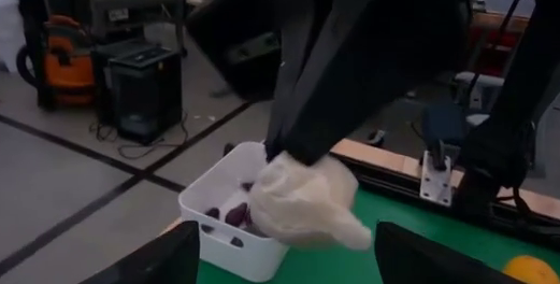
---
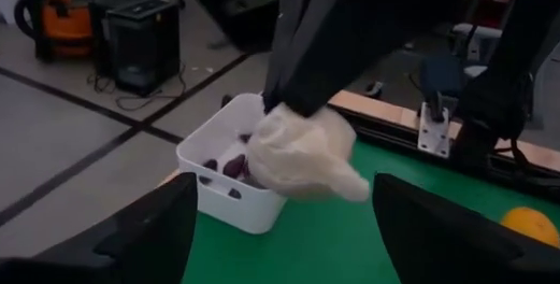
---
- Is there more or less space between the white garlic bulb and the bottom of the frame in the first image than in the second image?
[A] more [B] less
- [B]
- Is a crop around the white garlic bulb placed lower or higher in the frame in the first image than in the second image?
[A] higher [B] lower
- [B]
